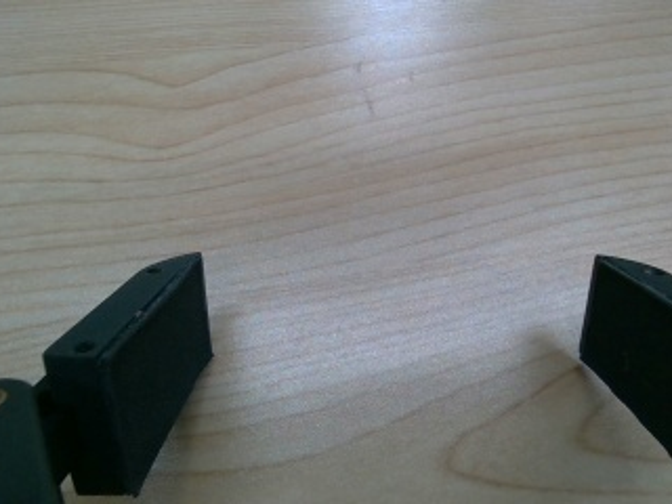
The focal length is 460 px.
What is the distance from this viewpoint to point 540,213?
120mm

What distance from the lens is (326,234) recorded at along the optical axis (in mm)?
117

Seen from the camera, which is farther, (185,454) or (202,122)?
(202,122)

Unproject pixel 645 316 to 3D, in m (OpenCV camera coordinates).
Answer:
(0.050, 0.010, 0.071)

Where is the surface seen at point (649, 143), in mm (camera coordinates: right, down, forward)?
(94, -32, 131)

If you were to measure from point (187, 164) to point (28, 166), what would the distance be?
43mm

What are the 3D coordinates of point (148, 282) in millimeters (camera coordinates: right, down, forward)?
(-32, 5, 78)

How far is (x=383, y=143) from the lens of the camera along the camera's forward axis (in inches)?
5.15

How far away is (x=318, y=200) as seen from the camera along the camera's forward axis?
12.2cm

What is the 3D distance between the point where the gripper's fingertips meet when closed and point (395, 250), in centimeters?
0.8

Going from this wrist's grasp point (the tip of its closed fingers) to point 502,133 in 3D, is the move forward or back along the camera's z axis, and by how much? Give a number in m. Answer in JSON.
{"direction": "forward", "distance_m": 0.020}

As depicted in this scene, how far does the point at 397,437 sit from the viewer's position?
0.09 m

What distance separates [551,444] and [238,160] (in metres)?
0.10

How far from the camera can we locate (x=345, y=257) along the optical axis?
11.4 centimetres

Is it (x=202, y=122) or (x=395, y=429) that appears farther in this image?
(x=202, y=122)

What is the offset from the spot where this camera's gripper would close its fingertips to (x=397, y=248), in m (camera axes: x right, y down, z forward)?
(0.001, -0.008, 0.002)

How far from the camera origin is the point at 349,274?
111mm

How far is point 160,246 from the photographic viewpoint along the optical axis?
0.378 feet

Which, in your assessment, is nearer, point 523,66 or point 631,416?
point 631,416

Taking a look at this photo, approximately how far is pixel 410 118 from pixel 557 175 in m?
0.04

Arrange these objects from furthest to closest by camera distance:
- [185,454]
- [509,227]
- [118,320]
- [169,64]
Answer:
1. [169,64]
2. [509,227]
3. [185,454]
4. [118,320]

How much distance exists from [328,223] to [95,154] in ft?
0.23

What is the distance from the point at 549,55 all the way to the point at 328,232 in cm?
10.1

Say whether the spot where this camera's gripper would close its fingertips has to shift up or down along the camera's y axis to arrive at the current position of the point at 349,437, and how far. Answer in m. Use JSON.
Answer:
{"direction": "down", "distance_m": 0.031}

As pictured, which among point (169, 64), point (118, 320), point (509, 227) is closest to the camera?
point (118, 320)

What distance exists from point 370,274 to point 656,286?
0.194ft

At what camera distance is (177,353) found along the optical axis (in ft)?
0.25
